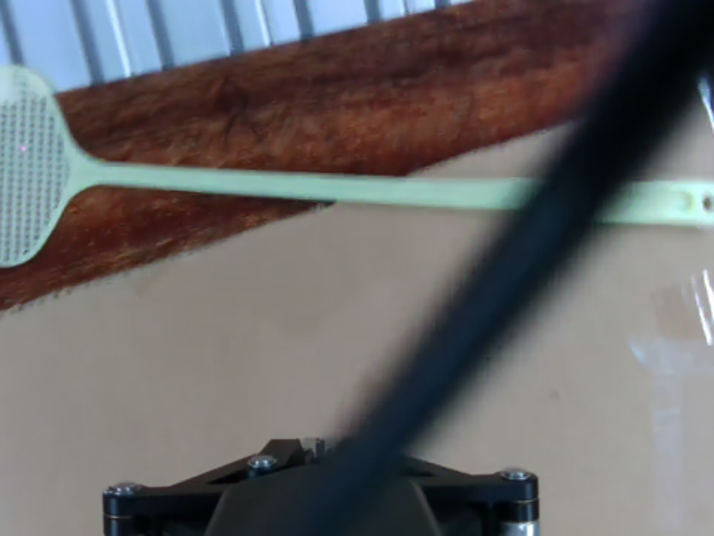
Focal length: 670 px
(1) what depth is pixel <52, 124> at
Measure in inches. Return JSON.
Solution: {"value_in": 14.4}
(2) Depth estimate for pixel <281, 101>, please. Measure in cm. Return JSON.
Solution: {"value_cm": 38.3}
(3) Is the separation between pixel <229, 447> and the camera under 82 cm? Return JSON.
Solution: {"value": true}
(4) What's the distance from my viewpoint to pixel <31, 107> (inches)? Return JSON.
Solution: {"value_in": 14.4}
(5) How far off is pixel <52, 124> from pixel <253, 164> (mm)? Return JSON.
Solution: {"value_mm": 112}
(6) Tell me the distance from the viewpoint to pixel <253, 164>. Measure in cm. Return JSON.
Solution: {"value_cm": 38.2}
